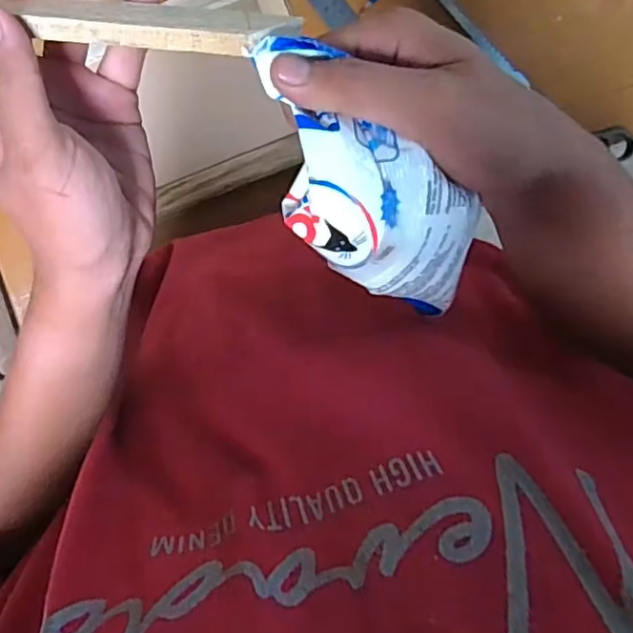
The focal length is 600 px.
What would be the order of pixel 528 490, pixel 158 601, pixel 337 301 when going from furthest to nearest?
pixel 337 301 > pixel 528 490 > pixel 158 601

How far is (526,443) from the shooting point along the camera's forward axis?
27.4 centimetres

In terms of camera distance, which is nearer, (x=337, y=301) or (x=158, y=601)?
(x=158, y=601)

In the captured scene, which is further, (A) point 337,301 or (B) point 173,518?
(A) point 337,301

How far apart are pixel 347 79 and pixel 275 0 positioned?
0.395 meters

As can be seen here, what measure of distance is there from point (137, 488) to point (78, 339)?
7.5 cm

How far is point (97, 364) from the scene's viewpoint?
0.310 metres

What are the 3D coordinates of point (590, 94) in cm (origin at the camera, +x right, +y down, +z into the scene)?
(26.2, -22.5, 62.8)

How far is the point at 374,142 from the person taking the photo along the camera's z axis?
248 mm

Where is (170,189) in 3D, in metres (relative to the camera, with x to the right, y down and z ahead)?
(-0.153, -0.133, 0.594)

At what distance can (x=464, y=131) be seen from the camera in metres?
0.249

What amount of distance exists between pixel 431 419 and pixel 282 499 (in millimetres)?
71

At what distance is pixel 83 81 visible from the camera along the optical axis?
0.252 meters

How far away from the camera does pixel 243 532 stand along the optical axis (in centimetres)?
25.2

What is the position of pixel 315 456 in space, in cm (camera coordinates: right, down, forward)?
(-0.4, 5.6, 27.6)

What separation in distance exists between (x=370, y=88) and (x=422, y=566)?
0.172 m

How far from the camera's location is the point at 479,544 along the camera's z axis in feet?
0.771

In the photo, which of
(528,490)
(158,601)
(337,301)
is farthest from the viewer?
(337,301)

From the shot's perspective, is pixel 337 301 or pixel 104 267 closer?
pixel 104 267

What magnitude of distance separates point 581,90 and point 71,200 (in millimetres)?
563

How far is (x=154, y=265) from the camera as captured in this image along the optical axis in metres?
0.460

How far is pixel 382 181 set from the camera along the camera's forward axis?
0.246 m

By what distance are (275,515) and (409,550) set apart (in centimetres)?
5.2
